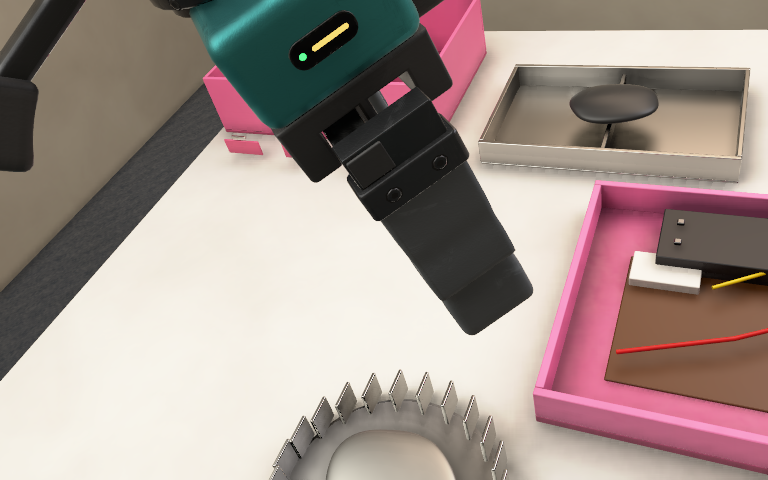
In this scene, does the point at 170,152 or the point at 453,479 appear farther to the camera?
the point at 170,152

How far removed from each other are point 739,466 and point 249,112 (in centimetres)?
109.9

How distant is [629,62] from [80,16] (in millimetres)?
2138

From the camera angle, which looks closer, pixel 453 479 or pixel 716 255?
pixel 453 479

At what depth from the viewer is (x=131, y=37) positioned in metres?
2.89

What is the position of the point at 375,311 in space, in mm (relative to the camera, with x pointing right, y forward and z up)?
(-13, 1056, -109)

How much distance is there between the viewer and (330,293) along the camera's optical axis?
110.4 centimetres

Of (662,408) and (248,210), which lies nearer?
(662,408)

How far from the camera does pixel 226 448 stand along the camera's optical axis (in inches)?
36.84

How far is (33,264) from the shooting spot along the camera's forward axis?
2561 mm

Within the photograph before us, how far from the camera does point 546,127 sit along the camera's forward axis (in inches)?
50.70

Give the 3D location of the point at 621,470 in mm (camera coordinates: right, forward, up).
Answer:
(274, 798, -266)

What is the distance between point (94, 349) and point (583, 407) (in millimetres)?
775

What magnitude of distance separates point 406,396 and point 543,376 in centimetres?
19.4

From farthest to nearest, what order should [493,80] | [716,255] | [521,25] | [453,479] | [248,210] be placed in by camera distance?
[521,25], [493,80], [248,210], [716,255], [453,479]

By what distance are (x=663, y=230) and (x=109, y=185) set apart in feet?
7.91

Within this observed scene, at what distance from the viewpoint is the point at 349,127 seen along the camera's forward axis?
0.19 m

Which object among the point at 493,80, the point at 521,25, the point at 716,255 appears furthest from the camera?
the point at 521,25

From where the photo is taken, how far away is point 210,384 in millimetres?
1022

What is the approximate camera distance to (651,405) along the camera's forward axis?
832 millimetres

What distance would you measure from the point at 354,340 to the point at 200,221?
0.46 metres

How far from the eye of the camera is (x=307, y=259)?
1174 mm

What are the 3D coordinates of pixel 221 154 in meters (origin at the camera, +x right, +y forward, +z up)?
(-0.346, 1.471, 0.182)
